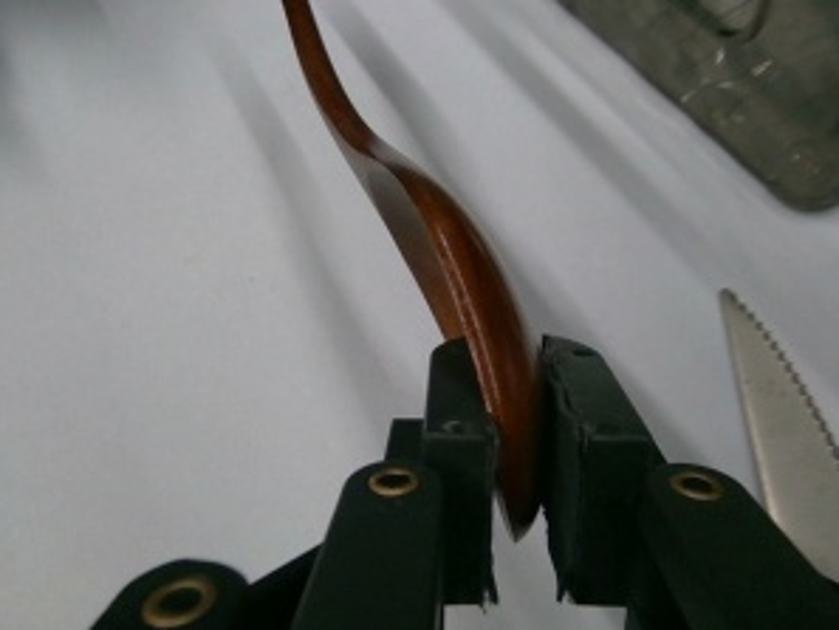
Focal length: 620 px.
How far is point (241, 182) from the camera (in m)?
0.19
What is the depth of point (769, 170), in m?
0.16
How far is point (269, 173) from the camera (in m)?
0.19
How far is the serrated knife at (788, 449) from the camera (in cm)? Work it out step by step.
True span ≈ 1.8 cm
Endpoints: (754, 466), (828, 431)
Apparent span = √((828 − 754)² + (466 − 431)²) = 82 px
Depth = focal length × true span ÷ apparent span = 620 × 1.8 ÷ 82 = 13.6 cm
